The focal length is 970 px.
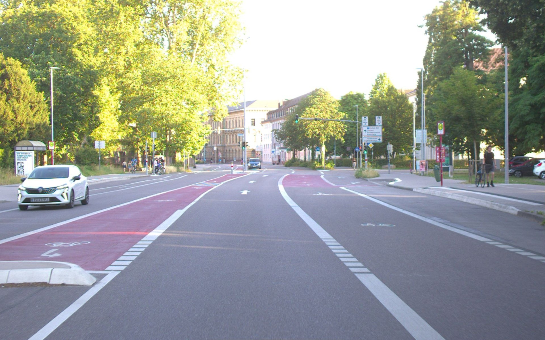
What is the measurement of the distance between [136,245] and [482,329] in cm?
936

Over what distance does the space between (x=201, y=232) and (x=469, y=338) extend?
40.4ft

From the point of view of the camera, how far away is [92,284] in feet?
37.7

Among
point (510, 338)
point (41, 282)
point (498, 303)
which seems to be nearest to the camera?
point (510, 338)

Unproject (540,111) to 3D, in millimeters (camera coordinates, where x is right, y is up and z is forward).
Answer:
(19401, 3932, 70095)

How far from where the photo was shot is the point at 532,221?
25411mm

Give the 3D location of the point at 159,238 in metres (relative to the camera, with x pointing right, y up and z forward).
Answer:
(-2.11, -1.37, 18.49)

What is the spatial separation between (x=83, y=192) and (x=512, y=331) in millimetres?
24781

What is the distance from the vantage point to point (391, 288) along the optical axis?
38.1 feet

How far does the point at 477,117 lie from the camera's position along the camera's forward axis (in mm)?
53585

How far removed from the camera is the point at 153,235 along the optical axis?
19023mm

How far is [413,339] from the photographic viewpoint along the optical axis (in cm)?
829

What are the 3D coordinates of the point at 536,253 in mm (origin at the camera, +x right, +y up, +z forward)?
(4478, -1456, 16402)

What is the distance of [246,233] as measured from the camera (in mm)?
20140

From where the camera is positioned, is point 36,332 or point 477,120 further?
point 477,120

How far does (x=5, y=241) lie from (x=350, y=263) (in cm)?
757

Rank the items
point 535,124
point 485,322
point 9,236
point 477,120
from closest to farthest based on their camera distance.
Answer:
point 485,322 < point 9,236 < point 477,120 < point 535,124

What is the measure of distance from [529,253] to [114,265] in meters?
7.09

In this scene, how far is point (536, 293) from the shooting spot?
11499 millimetres

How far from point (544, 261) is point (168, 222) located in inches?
407

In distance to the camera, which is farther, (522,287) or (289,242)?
(289,242)

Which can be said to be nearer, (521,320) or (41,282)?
(521,320)

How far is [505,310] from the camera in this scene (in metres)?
9.95
